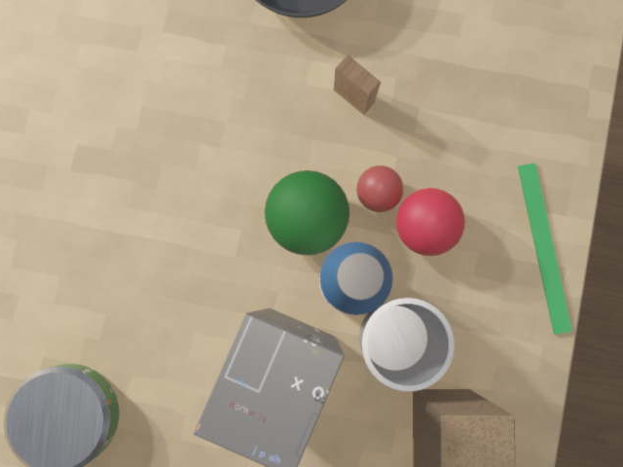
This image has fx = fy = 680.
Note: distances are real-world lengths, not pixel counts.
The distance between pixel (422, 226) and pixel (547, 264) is 13 cm.
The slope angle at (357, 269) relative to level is 0 deg.
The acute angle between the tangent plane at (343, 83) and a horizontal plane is 90 deg.
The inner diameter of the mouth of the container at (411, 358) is 6 cm.
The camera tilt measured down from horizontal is 85 deg.
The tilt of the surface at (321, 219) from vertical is 65 deg.
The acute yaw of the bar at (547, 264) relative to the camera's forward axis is 6 deg.
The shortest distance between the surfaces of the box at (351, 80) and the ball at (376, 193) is 5 cm.
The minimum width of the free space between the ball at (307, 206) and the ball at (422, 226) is 4 cm.
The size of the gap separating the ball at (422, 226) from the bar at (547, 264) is 7 cm.
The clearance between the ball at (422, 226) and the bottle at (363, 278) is 3 cm.
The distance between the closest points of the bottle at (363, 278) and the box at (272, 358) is 2 cm.
